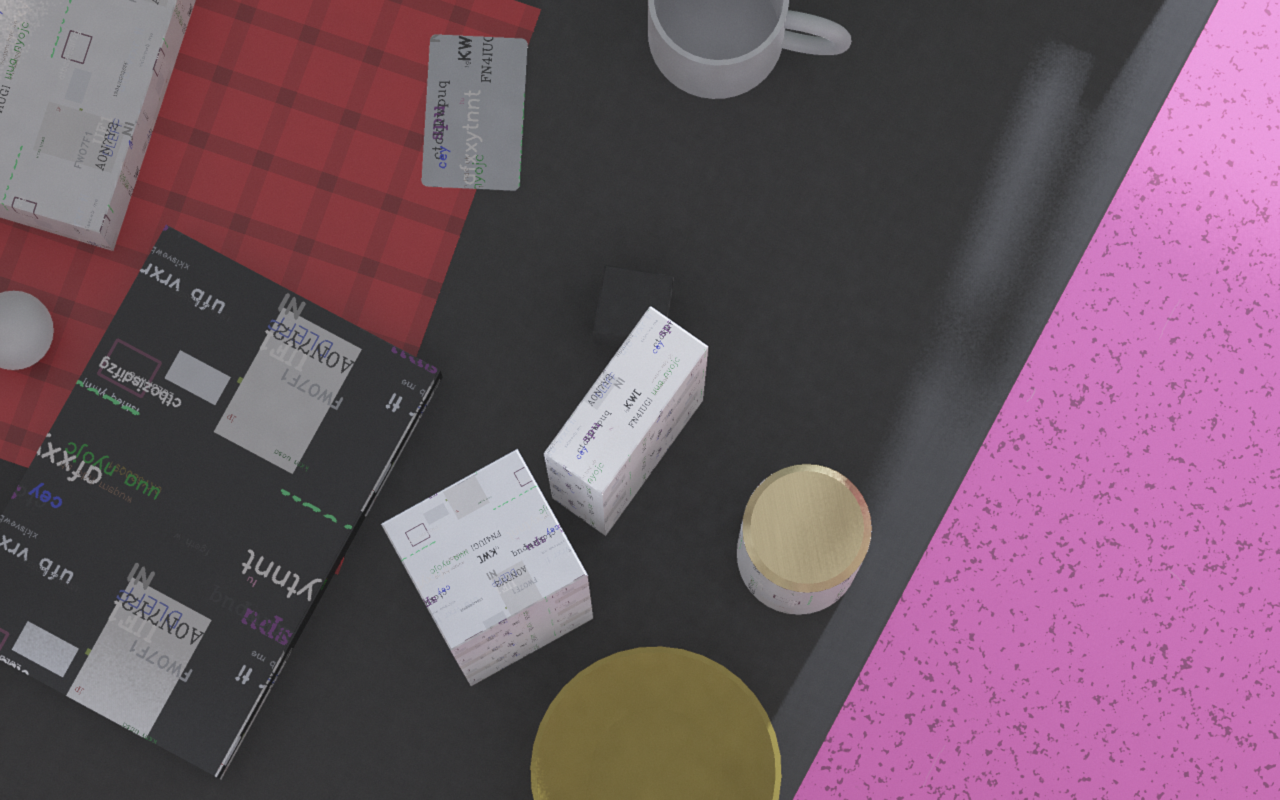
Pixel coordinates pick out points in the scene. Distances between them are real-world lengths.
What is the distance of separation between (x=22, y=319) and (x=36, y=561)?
130mm

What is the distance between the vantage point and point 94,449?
2.03m

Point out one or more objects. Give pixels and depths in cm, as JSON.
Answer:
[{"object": "book", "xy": [199, 498], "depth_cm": 202.2}, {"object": "can", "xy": [803, 538], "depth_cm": 192.1}]

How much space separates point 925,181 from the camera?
81.66 inches

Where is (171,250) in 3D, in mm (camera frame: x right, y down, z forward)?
(-254, -81, 2043)

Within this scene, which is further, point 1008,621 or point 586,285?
point 1008,621

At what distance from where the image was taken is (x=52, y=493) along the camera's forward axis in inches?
79.64

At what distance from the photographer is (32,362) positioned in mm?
2034

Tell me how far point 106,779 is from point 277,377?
23.5 cm

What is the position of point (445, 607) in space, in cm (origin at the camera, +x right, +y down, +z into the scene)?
(-9.4, 10.0, 182.1)

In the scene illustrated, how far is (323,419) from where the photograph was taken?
6.657 feet

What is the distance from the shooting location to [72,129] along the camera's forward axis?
79.76 inches

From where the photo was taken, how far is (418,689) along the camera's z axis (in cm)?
203.1

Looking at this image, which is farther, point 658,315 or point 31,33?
point 31,33

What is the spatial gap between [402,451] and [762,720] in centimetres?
24.7

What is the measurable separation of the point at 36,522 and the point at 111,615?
65 mm

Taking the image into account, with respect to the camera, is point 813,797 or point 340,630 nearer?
point 340,630

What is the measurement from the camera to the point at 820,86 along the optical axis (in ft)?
6.83
